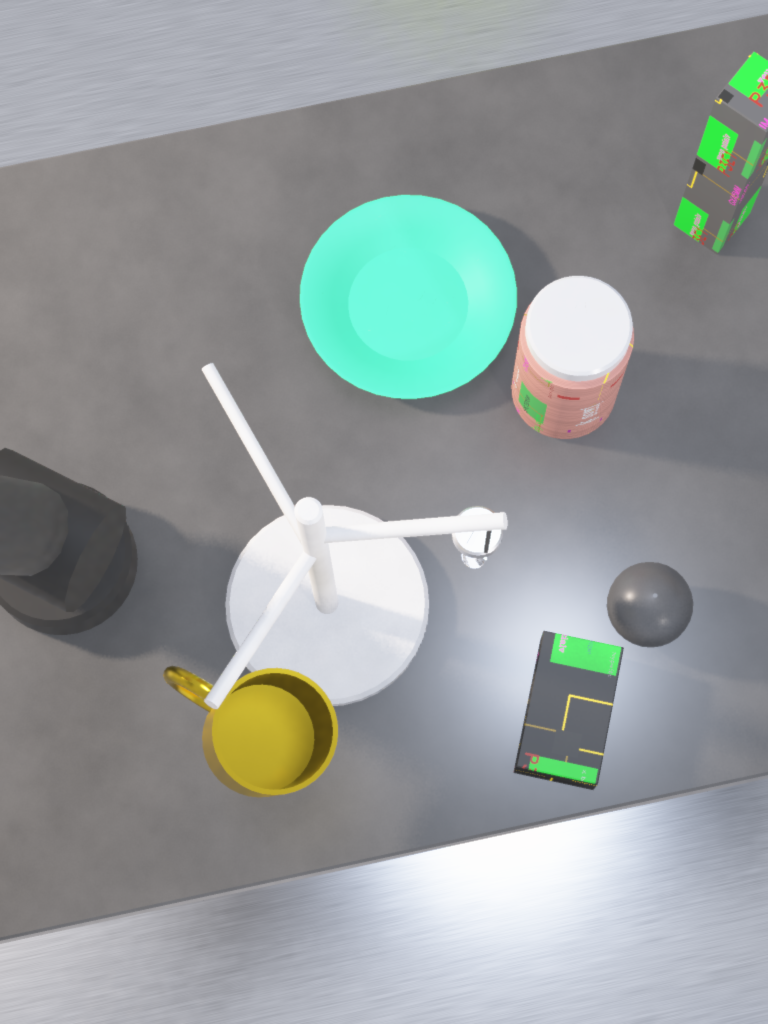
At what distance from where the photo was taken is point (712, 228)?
4.387 ft

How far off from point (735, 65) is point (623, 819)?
872 mm

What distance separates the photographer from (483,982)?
1.954 m

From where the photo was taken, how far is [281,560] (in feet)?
4.271

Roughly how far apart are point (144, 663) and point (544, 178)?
448mm

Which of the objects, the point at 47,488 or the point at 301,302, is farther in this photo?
the point at 301,302

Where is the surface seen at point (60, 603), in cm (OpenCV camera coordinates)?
(-20.2, 5.7, 120.4)

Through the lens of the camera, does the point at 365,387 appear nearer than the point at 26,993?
Yes

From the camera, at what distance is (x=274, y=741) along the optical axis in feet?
3.957

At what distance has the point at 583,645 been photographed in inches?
49.72

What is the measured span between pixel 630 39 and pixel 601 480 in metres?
1.041

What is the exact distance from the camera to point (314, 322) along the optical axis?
4.398 ft

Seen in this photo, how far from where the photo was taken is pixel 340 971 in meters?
1.958

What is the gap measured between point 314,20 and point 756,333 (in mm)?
1040

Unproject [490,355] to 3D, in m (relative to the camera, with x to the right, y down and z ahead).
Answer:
(0.073, -0.108, 1.330)

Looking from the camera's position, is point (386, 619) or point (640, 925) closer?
point (386, 619)

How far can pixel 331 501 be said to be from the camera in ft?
4.351
